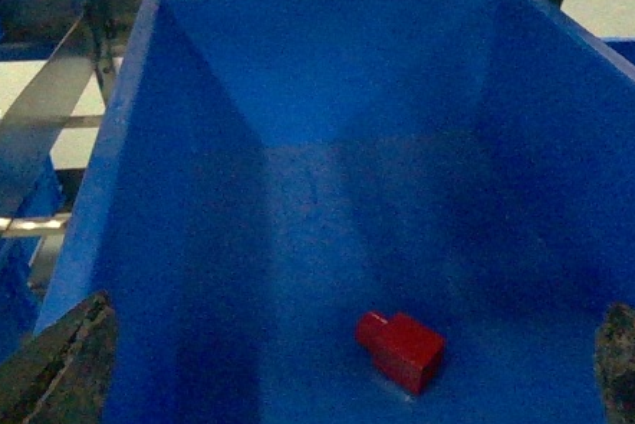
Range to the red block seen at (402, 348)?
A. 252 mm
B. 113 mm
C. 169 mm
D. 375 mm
D.
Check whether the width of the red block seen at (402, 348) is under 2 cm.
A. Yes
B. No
B.
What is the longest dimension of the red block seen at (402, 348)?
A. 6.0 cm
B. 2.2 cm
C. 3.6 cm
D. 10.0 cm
A.
